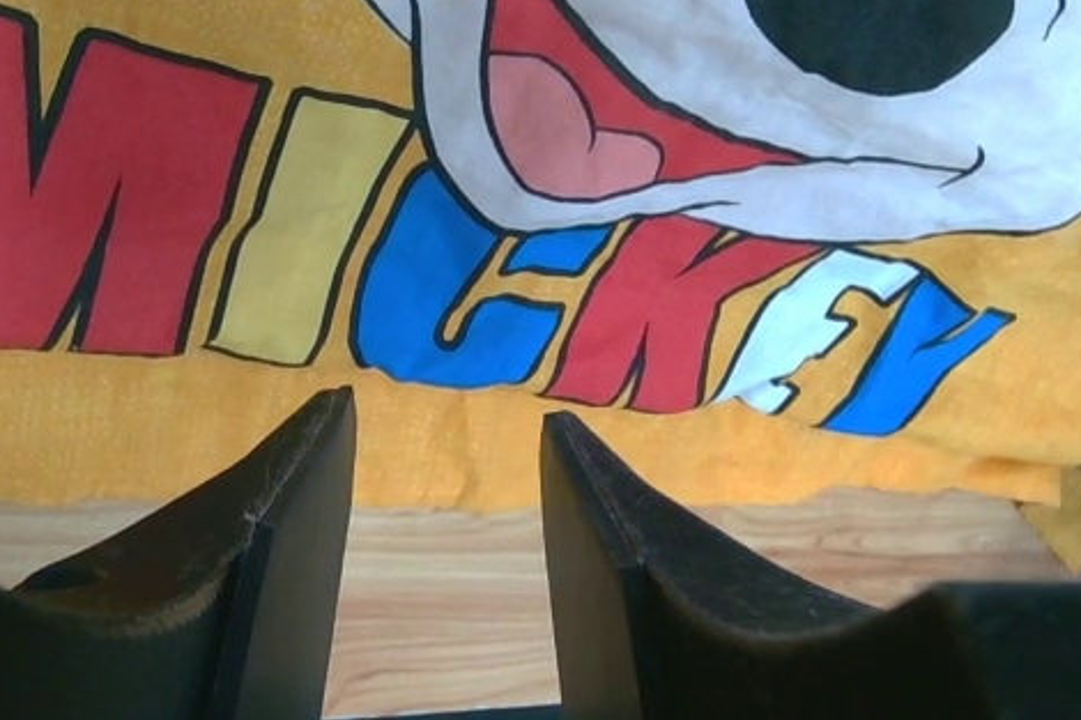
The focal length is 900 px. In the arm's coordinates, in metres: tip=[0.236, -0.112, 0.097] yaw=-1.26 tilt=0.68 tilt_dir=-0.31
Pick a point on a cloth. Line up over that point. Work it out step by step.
Cloth: at (698, 97)
Going straight down, the gripper lands at: (321, 298)
Error right in the image ≈ 0.070 m
Error up in the image ≈ 0.048 m
Image right, in the arm's axes = (cos(yaw), sin(yaw)) = (cos(-1.26), sin(-1.26)) = (0.306, -0.952)
Image up, in the arm's axes = (-sin(yaw), cos(yaw)) = (0.952, 0.306)
Move = error right × image right + error up × image up = 0.070 × (0.306, -0.952) + 0.048 × (0.952, 0.306) = (0.067, -0.052) m
Goal = tip + move = (0.236, -0.112) + (0.067, -0.052) = (0.303, -0.164) m
Length of the move = √(0.067² + (-0.052)²) = 0.085 m
Lined up to begin with (within 0.02 m)? 0.085 ≥ 0.02, so no
